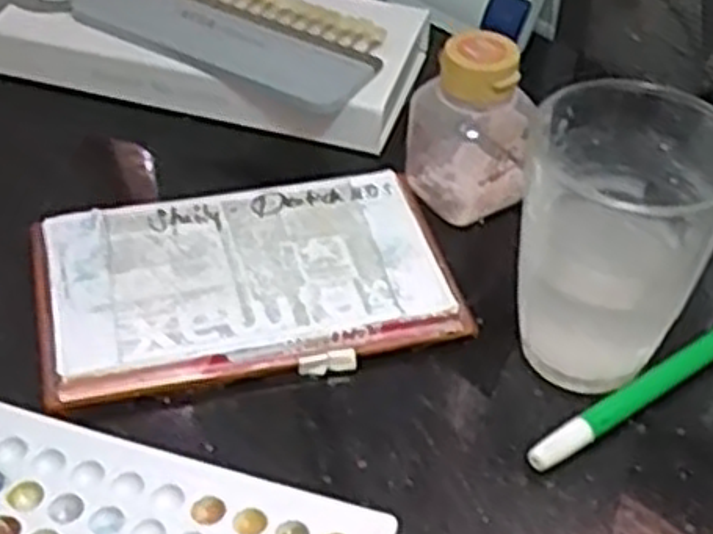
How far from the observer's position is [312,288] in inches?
14.78

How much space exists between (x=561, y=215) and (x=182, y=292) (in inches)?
5.50

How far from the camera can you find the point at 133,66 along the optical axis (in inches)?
18.07

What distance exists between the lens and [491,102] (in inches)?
15.44

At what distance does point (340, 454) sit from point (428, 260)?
0.292 feet

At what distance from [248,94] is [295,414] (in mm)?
161

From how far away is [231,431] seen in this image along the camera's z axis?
0.341m

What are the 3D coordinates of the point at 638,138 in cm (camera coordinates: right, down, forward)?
(9.5, -4.3, 34.3)

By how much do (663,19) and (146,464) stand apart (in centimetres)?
35.6

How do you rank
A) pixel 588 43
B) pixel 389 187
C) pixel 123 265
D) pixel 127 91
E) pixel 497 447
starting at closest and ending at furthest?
1. pixel 497 447
2. pixel 123 265
3. pixel 389 187
4. pixel 127 91
5. pixel 588 43

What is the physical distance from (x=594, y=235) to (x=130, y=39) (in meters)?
0.236

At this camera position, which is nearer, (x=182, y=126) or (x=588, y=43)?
(x=182, y=126)

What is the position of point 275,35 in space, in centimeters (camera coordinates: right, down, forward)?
(-3.8, -10.7, 47.2)

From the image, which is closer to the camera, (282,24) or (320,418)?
(320,418)

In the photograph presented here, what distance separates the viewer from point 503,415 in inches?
13.75

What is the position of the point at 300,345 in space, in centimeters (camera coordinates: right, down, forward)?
(-2.0, 2.8, 35.8)

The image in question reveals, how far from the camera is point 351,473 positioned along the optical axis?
329mm

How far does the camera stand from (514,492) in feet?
1.077

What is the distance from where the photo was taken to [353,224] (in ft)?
1.317

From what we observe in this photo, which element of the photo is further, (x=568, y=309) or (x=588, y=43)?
(x=588, y=43)

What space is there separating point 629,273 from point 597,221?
0.89 inches

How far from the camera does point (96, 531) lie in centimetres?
30.1

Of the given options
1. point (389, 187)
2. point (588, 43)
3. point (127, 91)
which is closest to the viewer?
point (389, 187)
